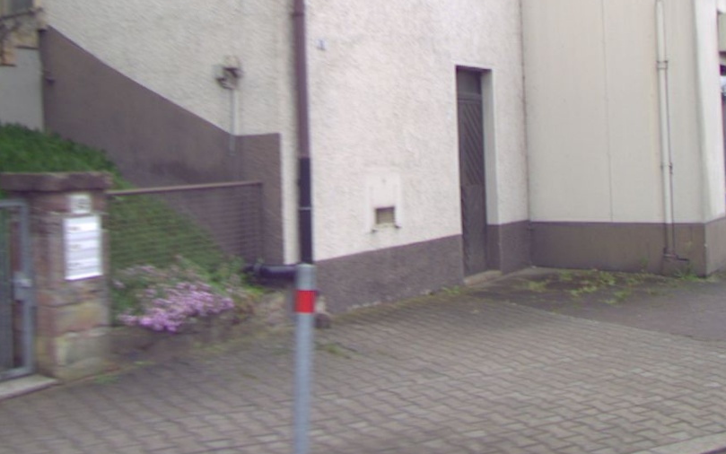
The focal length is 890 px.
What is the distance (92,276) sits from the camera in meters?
5.69

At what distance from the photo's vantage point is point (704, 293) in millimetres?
9207

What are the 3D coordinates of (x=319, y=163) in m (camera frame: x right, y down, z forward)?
(-0.39, -0.52, 7.67)

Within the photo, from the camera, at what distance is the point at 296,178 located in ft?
24.3

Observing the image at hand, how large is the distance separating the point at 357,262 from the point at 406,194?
3.51ft

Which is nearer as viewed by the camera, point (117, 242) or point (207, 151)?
point (117, 242)

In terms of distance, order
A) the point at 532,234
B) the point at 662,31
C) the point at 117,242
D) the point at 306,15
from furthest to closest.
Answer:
the point at 532,234 → the point at 662,31 → the point at 306,15 → the point at 117,242

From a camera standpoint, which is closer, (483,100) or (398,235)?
(398,235)

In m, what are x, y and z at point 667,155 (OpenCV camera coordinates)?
(3.44, -0.80, 10.43)

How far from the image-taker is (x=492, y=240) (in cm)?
1072

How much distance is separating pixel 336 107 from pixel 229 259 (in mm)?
1714

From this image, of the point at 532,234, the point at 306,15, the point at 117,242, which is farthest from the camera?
the point at 532,234

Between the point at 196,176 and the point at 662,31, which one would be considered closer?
the point at 196,176

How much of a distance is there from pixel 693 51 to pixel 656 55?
0.39 meters

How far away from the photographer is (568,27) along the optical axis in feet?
35.8

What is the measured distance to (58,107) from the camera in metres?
8.88

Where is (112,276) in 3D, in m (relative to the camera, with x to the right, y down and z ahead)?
(-1.76, 0.34, 6.18)

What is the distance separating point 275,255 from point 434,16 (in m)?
3.36

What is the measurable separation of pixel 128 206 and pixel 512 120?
5.37 meters

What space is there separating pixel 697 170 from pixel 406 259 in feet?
12.1

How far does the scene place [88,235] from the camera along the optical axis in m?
5.59

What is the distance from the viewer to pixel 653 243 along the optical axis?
34.7 ft

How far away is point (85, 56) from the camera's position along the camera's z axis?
8.60m
